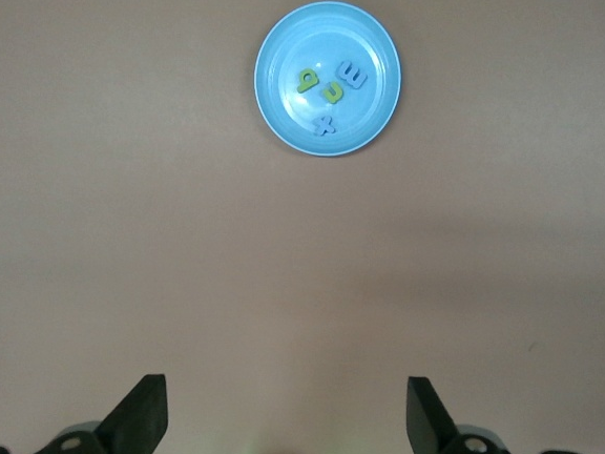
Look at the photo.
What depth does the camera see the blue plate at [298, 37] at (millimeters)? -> From the viewpoint of this photo, the blue plate at [298, 37] is 555 millimeters away.
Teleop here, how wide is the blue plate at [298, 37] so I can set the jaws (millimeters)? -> The blue plate at [298, 37] is roughly 200 millimeters across.
